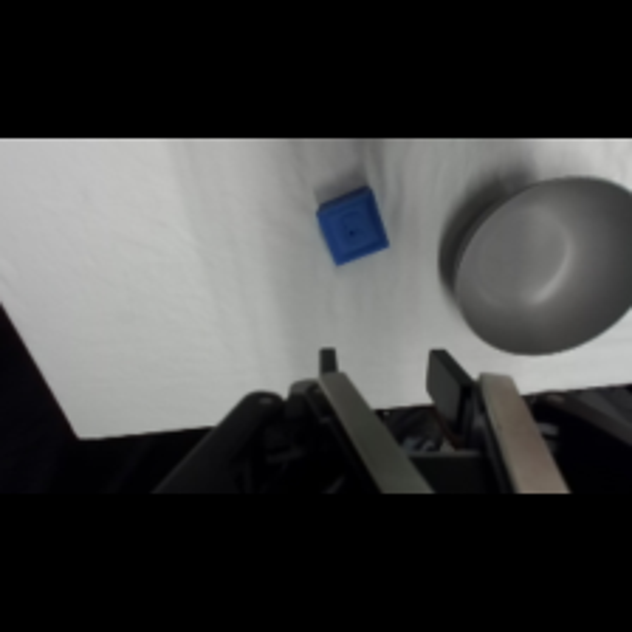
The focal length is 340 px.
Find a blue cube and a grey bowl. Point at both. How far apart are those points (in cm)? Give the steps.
Blue cube: at (351, 227), depth ~ 32.6 cm
Grey bowl: at (543, 269), depth ~ 37.8 cm
Difference across the image ~ 22.0 cm
Depth difference = 37.8 - 32.6 = 5.2 cm
Distance = sqrt(difference across the image**2 + depth difference**2) = sqrt(22.0**2 + 5.2**2) = 22.6 cm
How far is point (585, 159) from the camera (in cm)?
33.7
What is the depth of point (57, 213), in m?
0.380
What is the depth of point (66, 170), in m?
0.361
